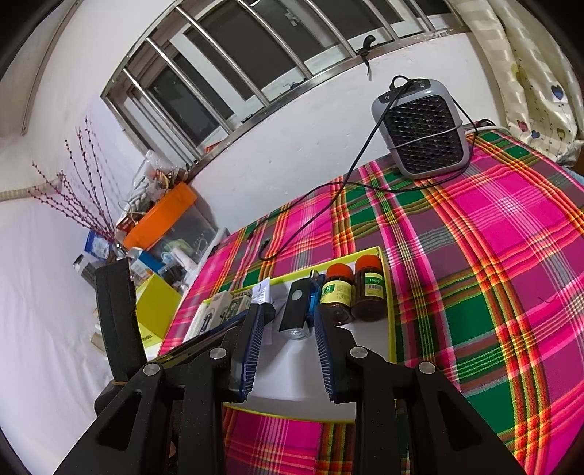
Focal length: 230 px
Distance from camera to the yellow box located at [157, 311] minus distance to the spot at pixel [388, 223]: what is it in inches? Just the number.

7.2

Distance from camera to the spot at pixel [388, 129] minus distance to the spot at pixel [372, 410]: what is it in inches? Just the number.

7.7

Distance from camera to the spot at pixel [338, 308] minus distance to the spot at pixel [218, 388]: what is it in inches? Just the number.

4.7

Distance from camera to the spot at pixel [146, 128] minus distance to the spot at pixel [238, 242]: what is it in inches? Just the number.

3.7

distance the yellow box located at [157, 311] and the spot at pixel [372, 410]
I need it in inches. Just the number.

20.7

Length of the straight line joining the spot at pixel [338, 308] and the spot at pixel [388, 129] in inches? Just the number.

9.3

I'd like to know the distance between the spot at pixel [146, 128] and the spot at pixel [238, 242]. I need it in inches. Just the number.

24.6

